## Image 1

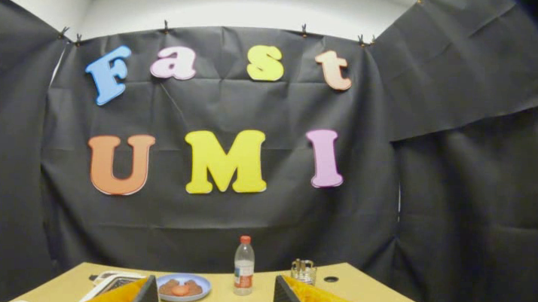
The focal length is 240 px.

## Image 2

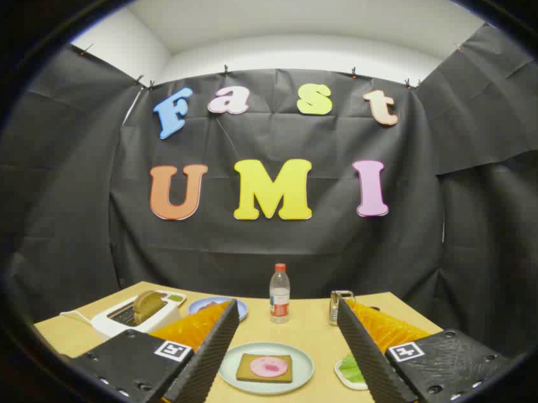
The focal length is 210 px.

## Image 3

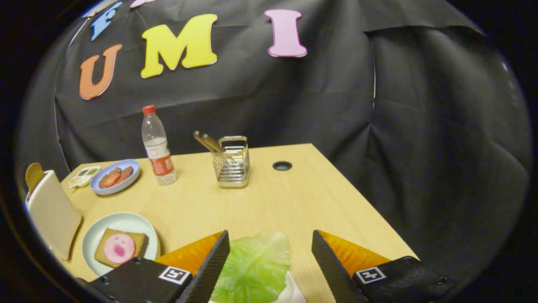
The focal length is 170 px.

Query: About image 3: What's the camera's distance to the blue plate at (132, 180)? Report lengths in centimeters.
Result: About 38.5 cm
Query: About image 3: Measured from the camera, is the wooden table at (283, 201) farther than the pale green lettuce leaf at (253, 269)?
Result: Yep
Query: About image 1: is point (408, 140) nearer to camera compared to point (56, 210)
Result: Nope
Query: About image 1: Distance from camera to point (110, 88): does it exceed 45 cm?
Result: Yep
